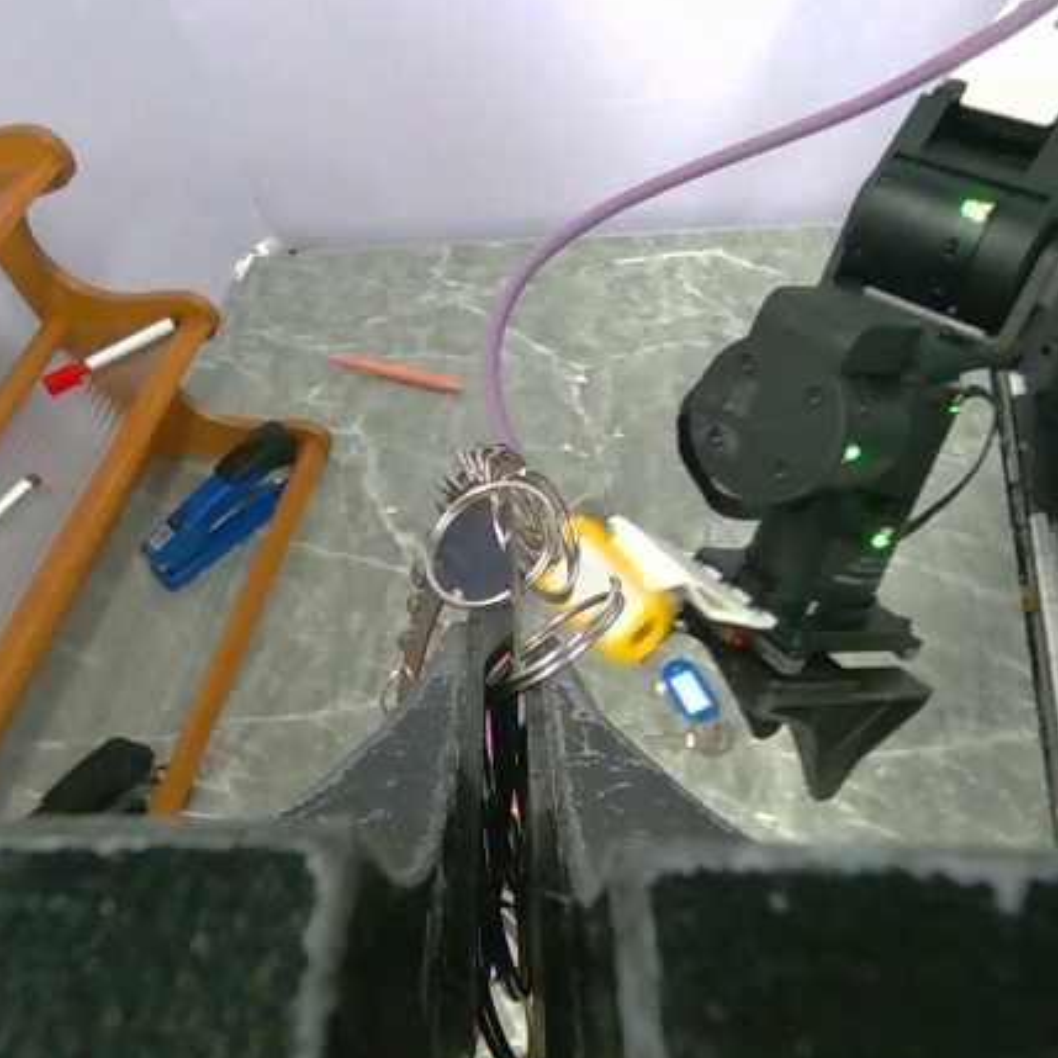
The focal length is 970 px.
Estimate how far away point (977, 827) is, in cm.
53.6
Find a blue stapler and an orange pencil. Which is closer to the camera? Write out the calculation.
Blue stapler: pixel (233, 506), depth ≈ 75.7 cm
Orange pencil: pixel (385, 371), depth ≈ 86.2 cm
Depths: 75.7 < 86.2
Closer: blue stapler
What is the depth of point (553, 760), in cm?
9.6
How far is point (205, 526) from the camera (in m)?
0.747
